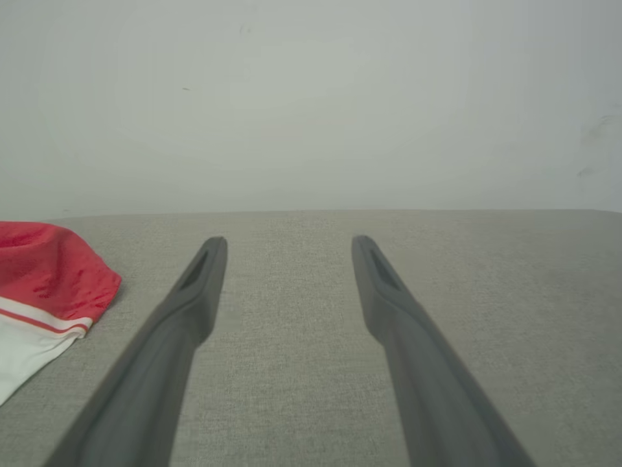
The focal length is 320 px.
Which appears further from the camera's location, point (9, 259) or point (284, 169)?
point (284, 169)

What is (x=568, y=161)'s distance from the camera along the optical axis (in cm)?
69.6

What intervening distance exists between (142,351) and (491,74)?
0.726 meters

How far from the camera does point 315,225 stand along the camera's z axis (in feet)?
1.456

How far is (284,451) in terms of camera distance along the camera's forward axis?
0.192 metres

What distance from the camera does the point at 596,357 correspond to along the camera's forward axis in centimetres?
25.9

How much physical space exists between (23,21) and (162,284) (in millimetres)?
535

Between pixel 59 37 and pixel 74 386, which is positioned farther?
pixel 59 37

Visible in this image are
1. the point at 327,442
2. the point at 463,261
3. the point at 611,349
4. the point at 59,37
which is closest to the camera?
the point at 327,442

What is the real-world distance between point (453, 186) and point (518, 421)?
55.5 centimetres

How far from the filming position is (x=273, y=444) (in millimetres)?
194

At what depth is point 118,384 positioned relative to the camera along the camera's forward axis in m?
0.059

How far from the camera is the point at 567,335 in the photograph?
27.8 centimetres

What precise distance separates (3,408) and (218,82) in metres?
0.520

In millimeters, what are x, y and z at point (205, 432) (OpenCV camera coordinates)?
(-66, 124, 197)

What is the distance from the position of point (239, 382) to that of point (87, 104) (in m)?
0.573

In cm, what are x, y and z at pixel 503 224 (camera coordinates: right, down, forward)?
(28.3, -1.4, 47.0)

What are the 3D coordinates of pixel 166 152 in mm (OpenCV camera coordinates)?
(-275, -154, 589)

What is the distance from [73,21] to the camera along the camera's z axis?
0.477 m

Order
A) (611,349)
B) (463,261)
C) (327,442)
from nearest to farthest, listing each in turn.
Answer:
(327,442)
(611,349)
(463,261)

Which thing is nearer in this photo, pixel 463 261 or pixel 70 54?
pixel 463 261

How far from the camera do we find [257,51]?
530 mm

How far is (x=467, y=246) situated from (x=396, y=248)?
93mm
